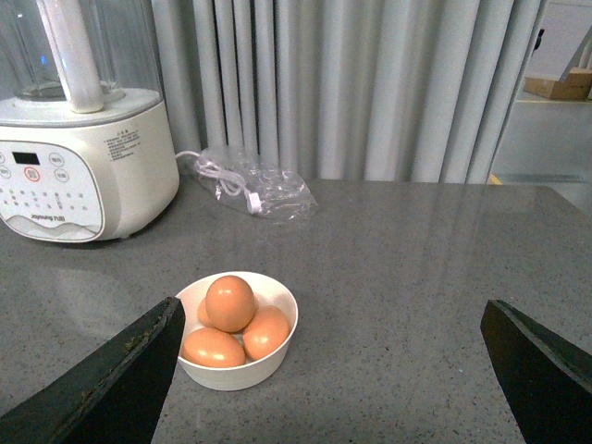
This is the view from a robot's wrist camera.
camera depth of the bowl at x=232, y=375: 29 cm
shift to point the jaws at the bowl at x=232, y=375: left by 6 cm and down by 17 cm
